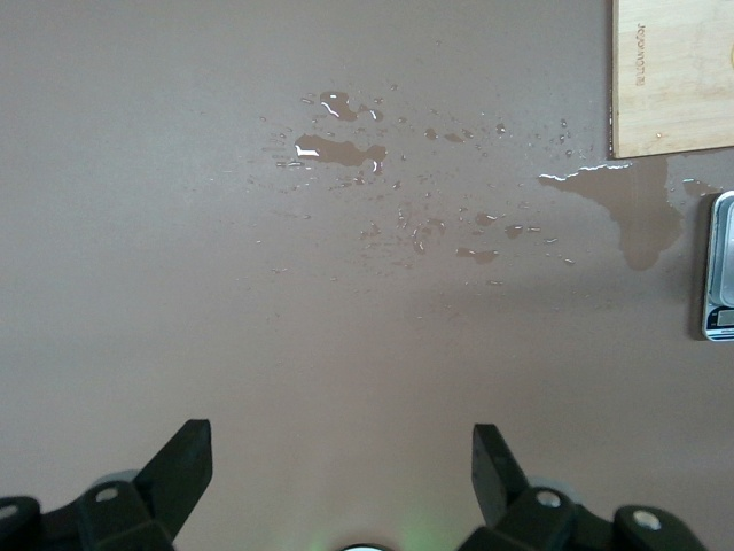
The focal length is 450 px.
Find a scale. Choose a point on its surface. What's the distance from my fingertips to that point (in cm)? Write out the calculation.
Where the fingertips would meet: at (342, 448), depth: about 16.4 cm
Scale: at (715, 318), depth: about 59.6 cm
Forward = object depth - fingertip depth = 59.6 - 16.4 = 43.2 cm
Right of the fingertips: about 47.6 cm
Down from the fingertips: about -1.1 cm
Straight-line distance = sqrt(forward^2 + right^2 + down^2) = sqrt(43.2^2 + 47.6^2 + (-1.1)^2) = 64.3 cm
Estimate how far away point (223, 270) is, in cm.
60.7
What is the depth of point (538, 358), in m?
0.632
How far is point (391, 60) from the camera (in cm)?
55.1
